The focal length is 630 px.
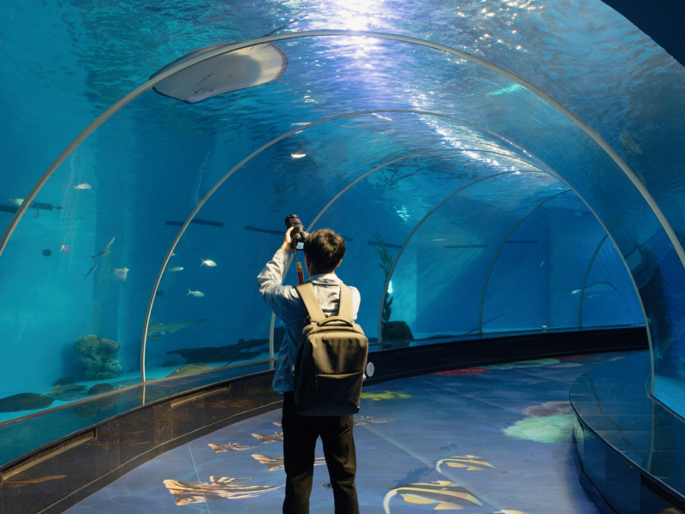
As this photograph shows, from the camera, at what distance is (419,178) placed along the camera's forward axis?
14333 millimetres

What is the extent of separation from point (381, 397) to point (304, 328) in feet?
24.3

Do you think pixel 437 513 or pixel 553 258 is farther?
pixel 553 258

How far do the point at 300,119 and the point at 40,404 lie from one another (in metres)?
7.79

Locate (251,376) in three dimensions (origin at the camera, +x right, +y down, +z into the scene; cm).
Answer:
(-125, 163, 846)

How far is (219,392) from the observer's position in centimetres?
777

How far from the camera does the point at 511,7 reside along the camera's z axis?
16.0 feet

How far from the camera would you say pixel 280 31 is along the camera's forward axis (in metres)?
5.83

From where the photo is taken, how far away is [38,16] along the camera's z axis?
17.2 ft

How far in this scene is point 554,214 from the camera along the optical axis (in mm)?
18689

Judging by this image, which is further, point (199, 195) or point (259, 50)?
point (199, 195)

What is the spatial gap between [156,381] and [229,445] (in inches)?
86.9

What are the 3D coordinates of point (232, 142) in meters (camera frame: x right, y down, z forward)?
(-1.68, -1.74, 9.43)

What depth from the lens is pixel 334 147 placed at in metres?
11.0

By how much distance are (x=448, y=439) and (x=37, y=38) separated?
5.88m

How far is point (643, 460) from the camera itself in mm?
4411

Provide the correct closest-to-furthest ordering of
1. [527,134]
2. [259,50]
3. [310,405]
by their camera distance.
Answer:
1. [310,405]
2. [259,50]
3. [527,134]

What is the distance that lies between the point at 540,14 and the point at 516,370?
32.7ft

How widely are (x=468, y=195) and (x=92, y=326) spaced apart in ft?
31.5

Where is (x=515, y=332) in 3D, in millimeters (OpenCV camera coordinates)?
(4471, 1969, 16564)

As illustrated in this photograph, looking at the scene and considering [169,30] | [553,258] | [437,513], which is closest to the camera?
[437,513]

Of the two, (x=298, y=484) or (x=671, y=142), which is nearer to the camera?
(x=298, y=484)

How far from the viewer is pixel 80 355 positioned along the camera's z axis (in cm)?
1254
